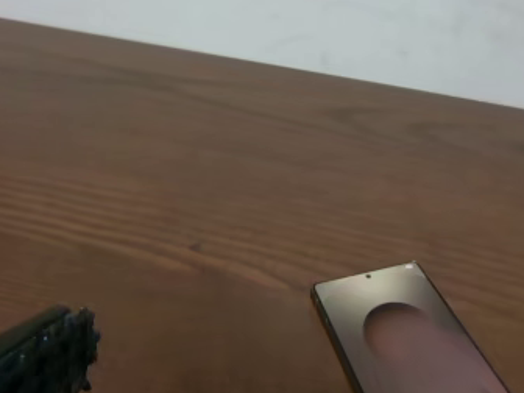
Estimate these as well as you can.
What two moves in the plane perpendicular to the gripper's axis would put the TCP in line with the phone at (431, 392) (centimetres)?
right: 5.1, down: 15.2
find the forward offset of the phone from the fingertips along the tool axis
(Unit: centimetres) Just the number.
11.1
